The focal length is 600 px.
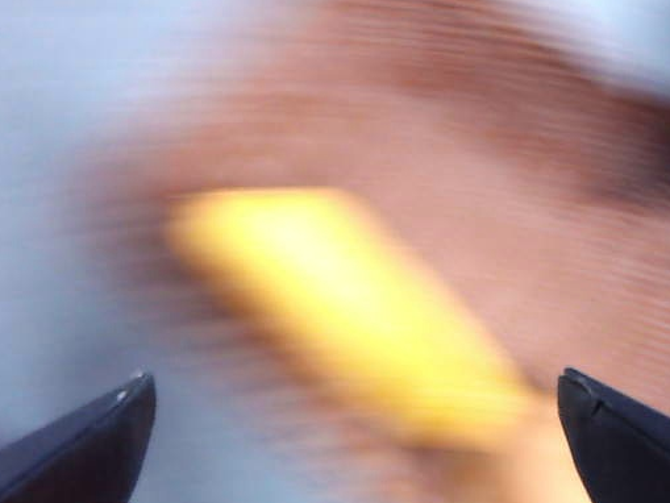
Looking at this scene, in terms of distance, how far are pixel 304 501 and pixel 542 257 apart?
6.97 inches

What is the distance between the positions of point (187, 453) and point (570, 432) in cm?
22.9

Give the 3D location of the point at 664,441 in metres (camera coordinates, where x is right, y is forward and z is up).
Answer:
(0.053, 0.093, -0.030)

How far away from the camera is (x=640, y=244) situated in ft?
1.07

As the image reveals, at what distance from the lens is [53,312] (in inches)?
12.95

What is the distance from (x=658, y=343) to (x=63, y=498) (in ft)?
0.98

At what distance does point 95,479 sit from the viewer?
10.3 cm

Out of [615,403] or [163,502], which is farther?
[163,502]

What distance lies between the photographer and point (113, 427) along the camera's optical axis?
0.356 ft

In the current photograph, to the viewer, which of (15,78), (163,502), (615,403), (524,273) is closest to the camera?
(615,403)

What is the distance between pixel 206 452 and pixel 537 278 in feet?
0.64

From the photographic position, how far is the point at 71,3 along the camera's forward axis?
441mm

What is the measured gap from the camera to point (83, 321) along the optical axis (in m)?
0.33

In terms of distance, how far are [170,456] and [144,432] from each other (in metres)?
0.20

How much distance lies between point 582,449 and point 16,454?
101mm

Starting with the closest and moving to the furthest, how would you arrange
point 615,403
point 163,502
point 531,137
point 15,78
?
point 615,403, point 163,502, point 531,137, point 15,78

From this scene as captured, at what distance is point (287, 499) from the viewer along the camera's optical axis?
0.30 meters

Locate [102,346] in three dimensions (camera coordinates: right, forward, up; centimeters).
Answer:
(-12.4, 32.3, -5.1)

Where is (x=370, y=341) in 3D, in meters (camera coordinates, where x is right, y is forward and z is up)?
(0.017, 0.280, -0.043)

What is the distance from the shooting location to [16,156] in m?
0.37

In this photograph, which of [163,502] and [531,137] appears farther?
[531,137]

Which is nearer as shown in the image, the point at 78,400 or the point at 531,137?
the point at 78,400

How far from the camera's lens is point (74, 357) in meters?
0.32
